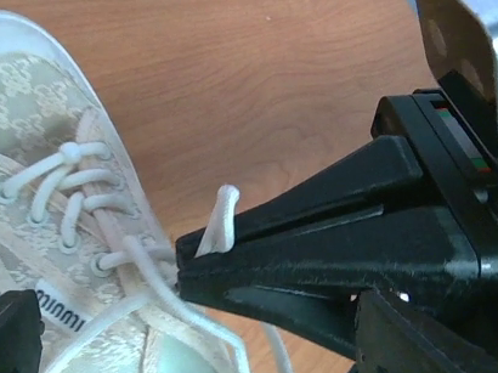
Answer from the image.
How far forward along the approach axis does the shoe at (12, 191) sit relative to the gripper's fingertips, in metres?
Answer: 0.088
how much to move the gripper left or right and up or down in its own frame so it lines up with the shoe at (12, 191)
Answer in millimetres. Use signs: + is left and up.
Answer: (+73, -21)
